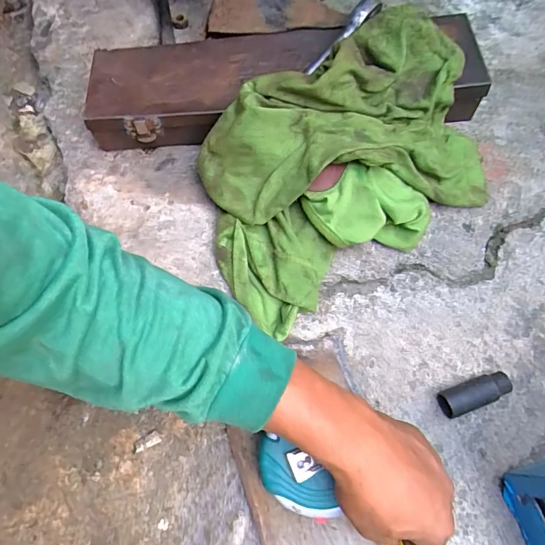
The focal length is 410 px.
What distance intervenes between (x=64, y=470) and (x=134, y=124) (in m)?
0.34

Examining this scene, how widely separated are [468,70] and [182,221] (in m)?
0.33

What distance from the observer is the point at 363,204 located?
377mm

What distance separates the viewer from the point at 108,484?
1.260ft

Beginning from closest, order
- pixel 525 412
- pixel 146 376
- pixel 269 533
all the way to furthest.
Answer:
pixel 146 376 < pixel 269 533 < pixel 525 412

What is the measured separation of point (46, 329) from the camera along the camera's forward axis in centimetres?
25.8

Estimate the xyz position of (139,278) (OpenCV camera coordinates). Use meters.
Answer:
(-0.087, 0.004, 0.269)

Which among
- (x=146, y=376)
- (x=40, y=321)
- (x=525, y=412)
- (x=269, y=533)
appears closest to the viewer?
(x=40, y=321)

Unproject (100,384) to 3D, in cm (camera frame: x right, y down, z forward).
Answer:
(-12.0, 7.8, 28.8)

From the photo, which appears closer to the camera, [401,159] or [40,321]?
[40,321]

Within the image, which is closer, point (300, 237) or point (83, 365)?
point (83, 365)

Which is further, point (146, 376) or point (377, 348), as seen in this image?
point (377, 348)

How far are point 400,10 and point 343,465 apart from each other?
1.383 feet

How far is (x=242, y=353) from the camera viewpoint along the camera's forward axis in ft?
0.90

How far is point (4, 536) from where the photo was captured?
0.37 meters

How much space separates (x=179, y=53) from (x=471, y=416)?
1.599ft

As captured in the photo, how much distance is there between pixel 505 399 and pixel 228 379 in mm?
294

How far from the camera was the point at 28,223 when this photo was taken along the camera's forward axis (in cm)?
23.6

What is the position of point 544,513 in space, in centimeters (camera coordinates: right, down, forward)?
(21.9, 19.5, 33.8)

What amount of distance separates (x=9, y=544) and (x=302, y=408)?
12.38 inches

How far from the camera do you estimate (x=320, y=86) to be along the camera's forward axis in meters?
0.35

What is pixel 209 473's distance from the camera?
38.5 centimetres

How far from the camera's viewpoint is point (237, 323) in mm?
284
